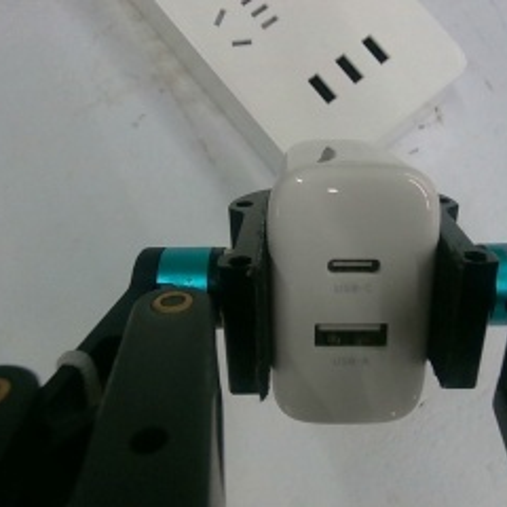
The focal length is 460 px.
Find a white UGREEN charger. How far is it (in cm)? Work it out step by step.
Position in the image: (353, 203)
Edges: (273, 282), (432, 282)
Size in the image = 432 - 273 = 159 px
Actual size: about 3.2 cm
Distance = focal length * actual size / size in the image = 460 * 3.2 / 159 = 9.3 cm
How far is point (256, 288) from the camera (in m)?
0.083
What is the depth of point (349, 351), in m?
0.096
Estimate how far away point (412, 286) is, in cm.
9.2
